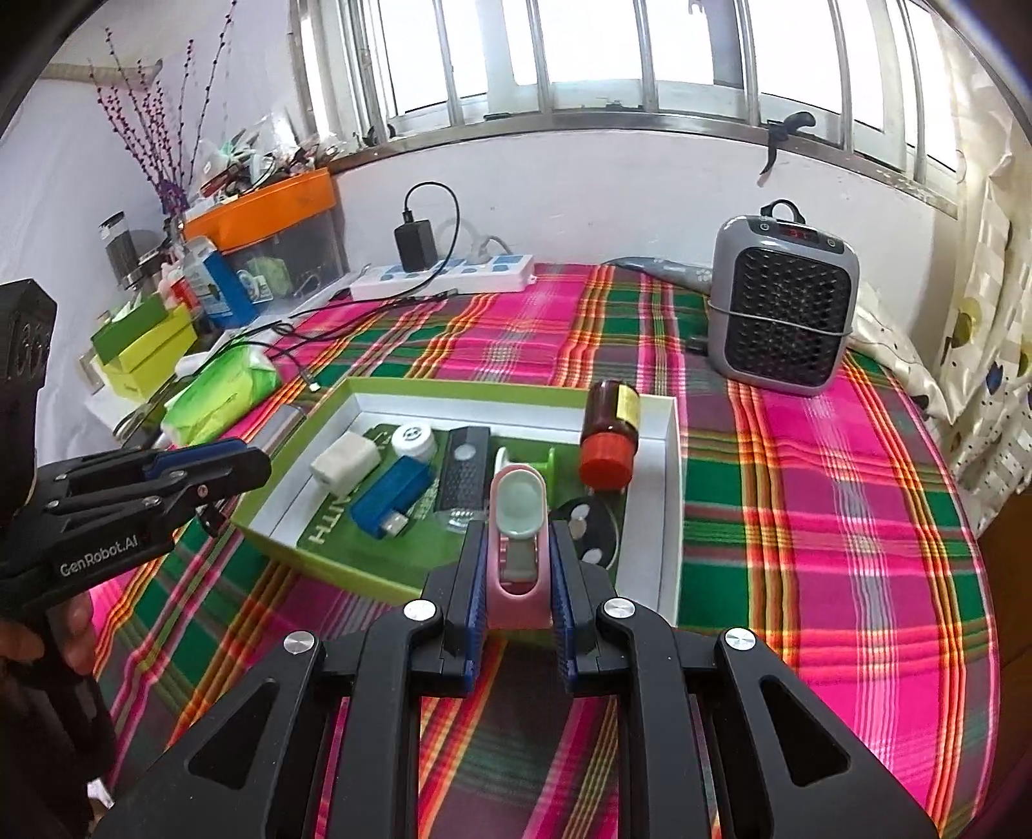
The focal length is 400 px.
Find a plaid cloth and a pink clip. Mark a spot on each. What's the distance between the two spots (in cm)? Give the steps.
Plaid cloth: at (829, 537), depth ≈ 17.0 cm
Pink clip: at (510, 610), depth ≈ 10.1 cm
Difference in the image plane ≈ 18.5 cm
Depth difference = 17.0 - 10.1 = 6.9 cm
Total distance = √(difference in the image plane² + depth difference²) = √(18.5² + 6.9²) = 19.7 cm
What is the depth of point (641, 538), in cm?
19.4
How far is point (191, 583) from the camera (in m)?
0.195
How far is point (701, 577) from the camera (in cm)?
17.3
